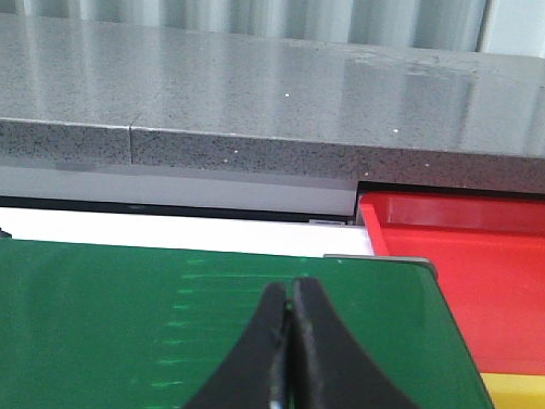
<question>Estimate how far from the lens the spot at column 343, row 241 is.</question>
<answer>The distance between the lens and the spot at column 343, row 241 is 20.8 in.</answer>
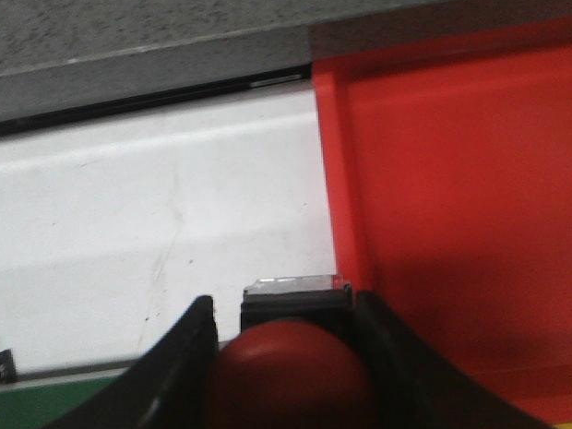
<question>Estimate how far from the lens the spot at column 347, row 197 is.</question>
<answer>The distance between the lens and the spot at column 347, row 197 is 11.2 in.</answer>
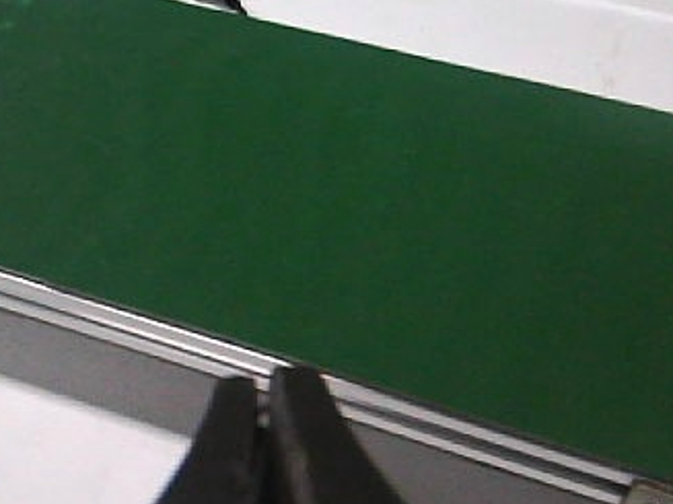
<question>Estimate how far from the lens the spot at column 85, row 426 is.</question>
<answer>The distance between the lens and the spot at column 85, row 426 is 14.6 in.</answer>
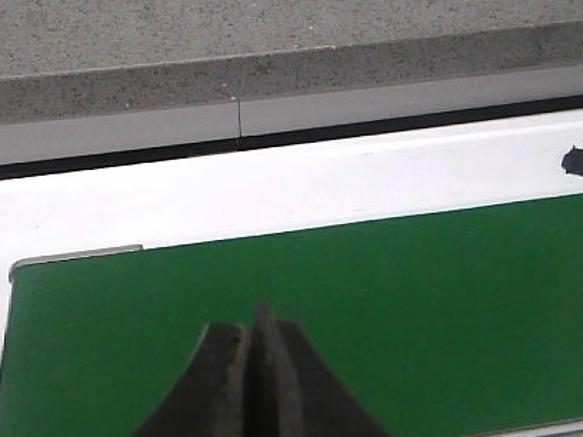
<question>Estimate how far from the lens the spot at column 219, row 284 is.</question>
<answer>The distance between the lens and the spot at column 219, row 284 is 15.9 in.</answer>
